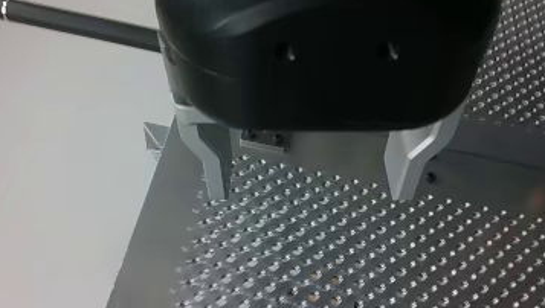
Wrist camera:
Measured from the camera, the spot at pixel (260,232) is 44.1 cm away.
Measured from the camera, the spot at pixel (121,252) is 41.5 cm away.
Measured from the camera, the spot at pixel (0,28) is 54.6 cm away.
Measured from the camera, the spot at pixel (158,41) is 60.4 cm away.
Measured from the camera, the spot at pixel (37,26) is 60.6 cm away.
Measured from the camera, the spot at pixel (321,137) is 51.3 cm away.
